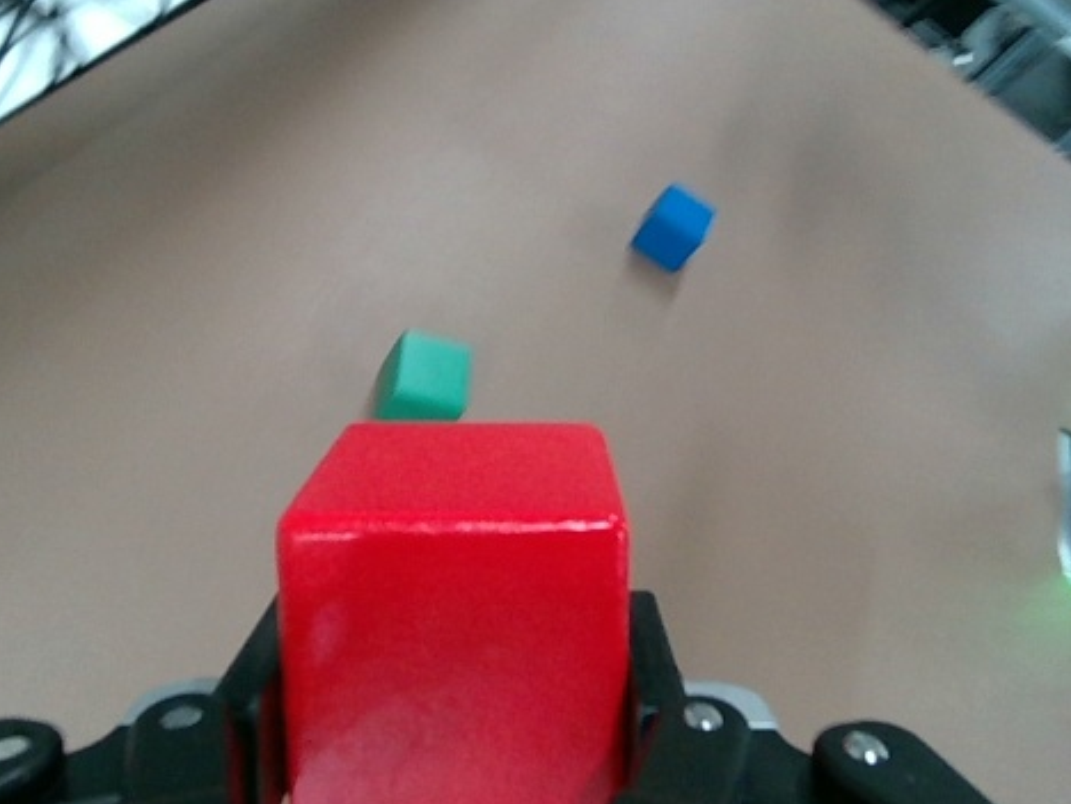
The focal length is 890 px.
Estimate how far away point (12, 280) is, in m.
0.554
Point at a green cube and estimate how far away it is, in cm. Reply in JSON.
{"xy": [429, 369], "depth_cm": 57.0}
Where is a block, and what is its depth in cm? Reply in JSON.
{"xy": [454, 555], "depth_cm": 12.2}
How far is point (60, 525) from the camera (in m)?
0.492
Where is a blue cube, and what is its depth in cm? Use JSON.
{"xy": [673, 232], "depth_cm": 80.4}
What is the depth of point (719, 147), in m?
0.979
